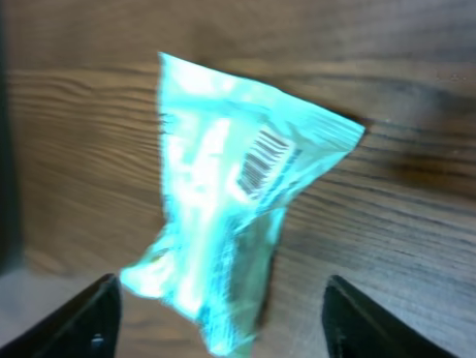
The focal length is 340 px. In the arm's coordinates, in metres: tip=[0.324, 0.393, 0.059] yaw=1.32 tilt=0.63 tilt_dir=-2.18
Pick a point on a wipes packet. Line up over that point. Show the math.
Wipes packet: pixel (251, 141)
Going straight down, the gripper lands at: (304, 223)
Error right in the picture ≈ -0.012 m
Error up in the picture ≈ 0.038 m
Picture right, in the arm's axes = (cos(yaw), sin(yaw)) = (cos(1.32), sin(1.32)) = (0.248, 0.969)
Picture up, in the arm's axes = (-sin(yaw), cos(yaw)) = (-0.969, 0.248)
Move = error right · picture right + error up · picture up = -0.012 · (0.248, 0.969) + 0.038 · (-0.969, 0.248) = (-0.040, -0.002) m
Goal = tip + move = (0.324, 0.393) + (-0.040, -0.002) = (0.284, 0.391) m
Distance to move = √((-0.040)² + (-0.002)²) = 0.040 m
Lined up already (within 0.02 m)? 0.040 ≥ 0.02, so no
